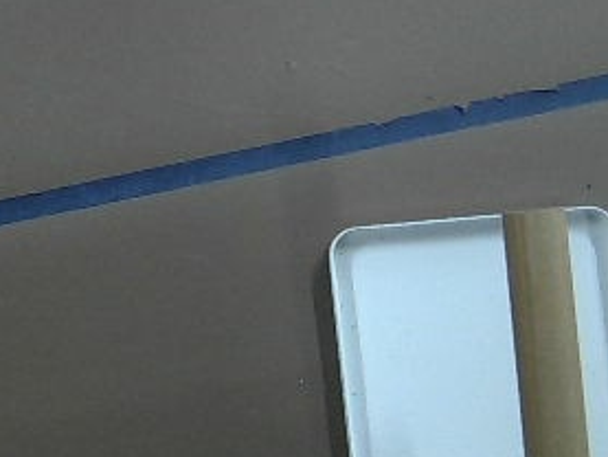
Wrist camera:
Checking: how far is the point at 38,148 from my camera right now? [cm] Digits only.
38.4

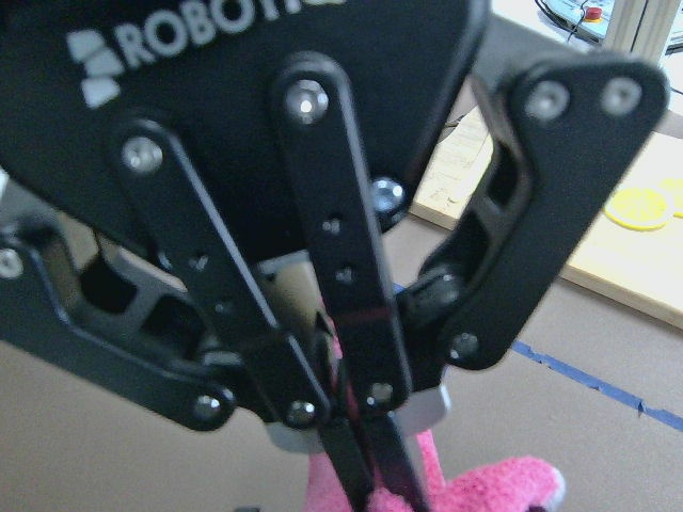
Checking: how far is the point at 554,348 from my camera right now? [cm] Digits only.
37.2

